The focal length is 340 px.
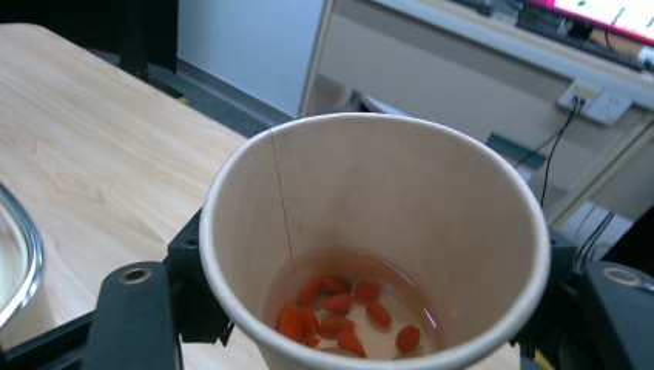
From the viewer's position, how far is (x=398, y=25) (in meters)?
1.244

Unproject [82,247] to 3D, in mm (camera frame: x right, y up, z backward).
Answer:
(-193, -50, -264)

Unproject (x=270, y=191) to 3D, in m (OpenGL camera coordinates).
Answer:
(-0.016, -0.002, -0.097)

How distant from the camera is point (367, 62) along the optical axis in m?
1.372

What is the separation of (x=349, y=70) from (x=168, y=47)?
86.8 cm

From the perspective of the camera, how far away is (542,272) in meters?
0.061

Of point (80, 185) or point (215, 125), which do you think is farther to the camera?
point (215, 125)

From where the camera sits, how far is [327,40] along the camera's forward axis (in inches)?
55.31

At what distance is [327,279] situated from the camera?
13.5 cm

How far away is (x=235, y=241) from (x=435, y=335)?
0.240 feet

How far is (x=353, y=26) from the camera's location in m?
1.326

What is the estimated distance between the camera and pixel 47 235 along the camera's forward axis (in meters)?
0.264

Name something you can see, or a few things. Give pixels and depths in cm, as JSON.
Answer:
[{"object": "paper cup", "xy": [370, 232], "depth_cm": 13.0}]

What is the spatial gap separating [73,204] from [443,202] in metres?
0.322

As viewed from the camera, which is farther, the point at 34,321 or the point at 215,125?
the point at 215,125

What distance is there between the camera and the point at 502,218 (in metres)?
0.080

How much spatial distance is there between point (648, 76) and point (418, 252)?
136.0 centimetres

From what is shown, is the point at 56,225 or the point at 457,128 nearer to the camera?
the point at 56,225
